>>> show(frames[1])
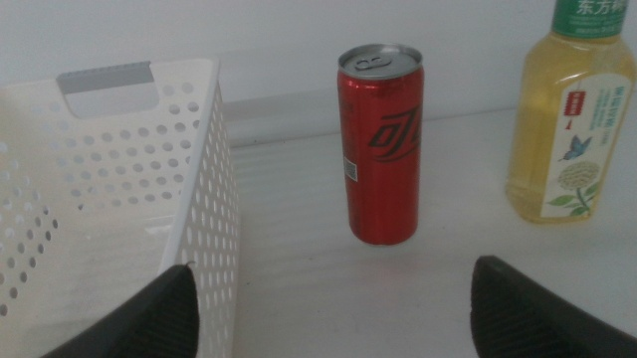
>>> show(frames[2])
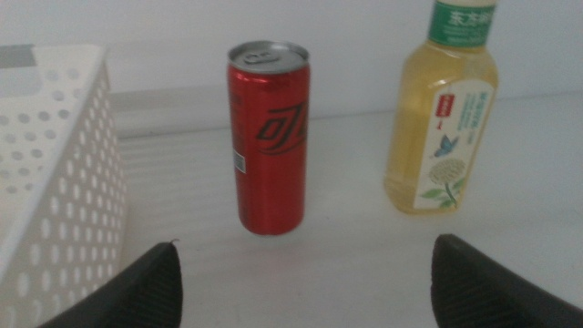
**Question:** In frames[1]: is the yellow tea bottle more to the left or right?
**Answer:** Right

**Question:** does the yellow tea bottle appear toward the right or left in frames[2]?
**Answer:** Right

